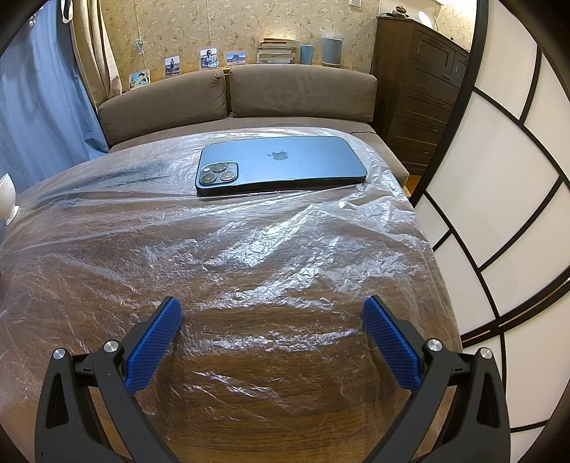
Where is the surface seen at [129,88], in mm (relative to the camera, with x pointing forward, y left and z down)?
(1134, 1172, -1224)

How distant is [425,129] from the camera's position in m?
1.338

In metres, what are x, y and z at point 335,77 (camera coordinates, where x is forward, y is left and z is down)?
(1.136, -0.408, -1.107)

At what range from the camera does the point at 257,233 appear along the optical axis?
15.6 cm

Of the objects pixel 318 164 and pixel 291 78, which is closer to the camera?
pixel 318 164

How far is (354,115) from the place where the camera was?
134.4cm

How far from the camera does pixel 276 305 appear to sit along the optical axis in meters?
0.126

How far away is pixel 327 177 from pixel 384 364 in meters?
0.154

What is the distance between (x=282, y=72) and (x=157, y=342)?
1523 mm

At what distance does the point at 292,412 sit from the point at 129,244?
0.550 ft

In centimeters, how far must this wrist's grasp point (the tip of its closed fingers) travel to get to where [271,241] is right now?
4.3

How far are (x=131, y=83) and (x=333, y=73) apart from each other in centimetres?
155.4

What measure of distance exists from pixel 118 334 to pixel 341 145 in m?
0.270

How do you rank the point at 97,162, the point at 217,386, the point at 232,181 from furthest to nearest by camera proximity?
the point at 97,162
the point at 232,181
the point at 217,386

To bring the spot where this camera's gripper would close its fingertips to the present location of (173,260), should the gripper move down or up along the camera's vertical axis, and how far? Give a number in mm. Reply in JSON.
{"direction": "up", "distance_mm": 22}

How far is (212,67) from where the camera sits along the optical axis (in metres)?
1.189

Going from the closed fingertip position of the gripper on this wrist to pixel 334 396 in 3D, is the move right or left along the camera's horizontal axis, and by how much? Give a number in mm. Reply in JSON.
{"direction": "right", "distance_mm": 31}

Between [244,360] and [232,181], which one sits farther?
[232,181]

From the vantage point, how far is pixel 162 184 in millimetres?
191

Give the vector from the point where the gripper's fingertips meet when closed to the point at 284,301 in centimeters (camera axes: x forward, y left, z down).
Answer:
(-0.1, -0.4, 0.1)

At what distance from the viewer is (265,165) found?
192 millimetres

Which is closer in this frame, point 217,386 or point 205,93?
point 217,386

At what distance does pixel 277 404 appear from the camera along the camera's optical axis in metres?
0.092

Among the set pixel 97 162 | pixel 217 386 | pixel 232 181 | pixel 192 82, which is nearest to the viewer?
pixel 217 386

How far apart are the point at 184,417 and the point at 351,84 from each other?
1.715 m

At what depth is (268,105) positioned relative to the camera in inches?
49.36

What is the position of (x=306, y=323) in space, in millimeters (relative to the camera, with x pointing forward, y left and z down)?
(120, -18, 49)
